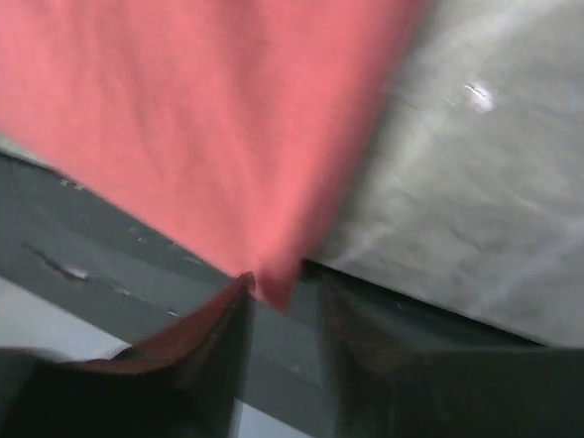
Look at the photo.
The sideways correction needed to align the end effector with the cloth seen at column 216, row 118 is 0.9 inches left.
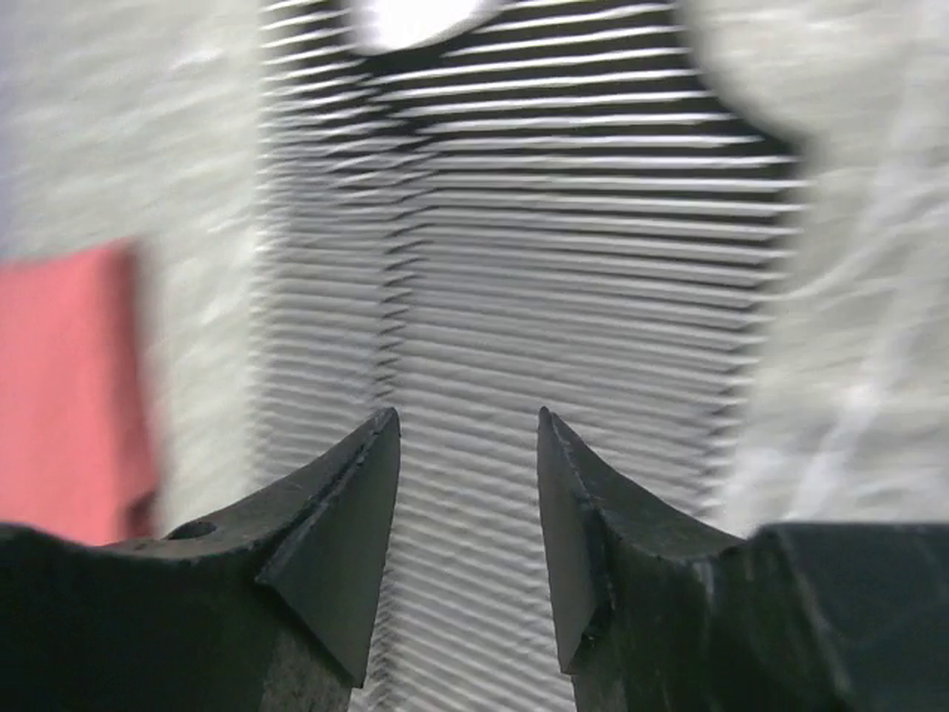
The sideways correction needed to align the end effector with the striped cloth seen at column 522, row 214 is 0.9 inches right.
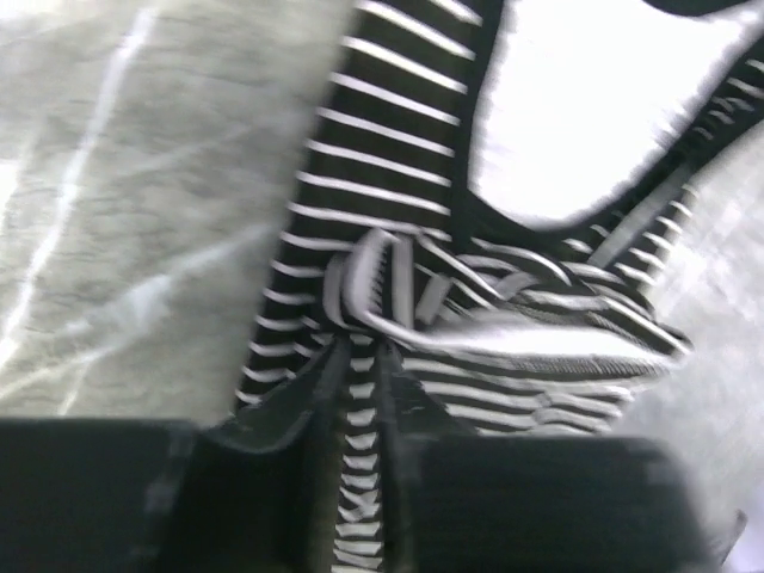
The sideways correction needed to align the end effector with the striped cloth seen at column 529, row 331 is 2.5 inches right.
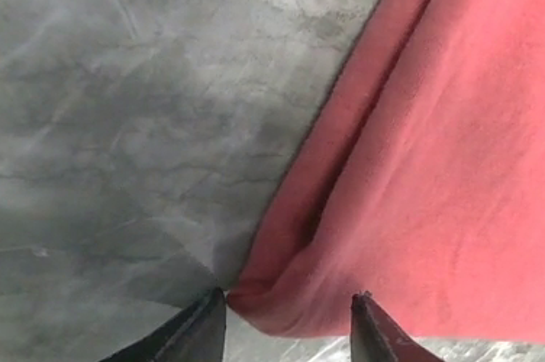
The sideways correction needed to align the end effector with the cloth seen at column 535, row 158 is 2.9 inches right.
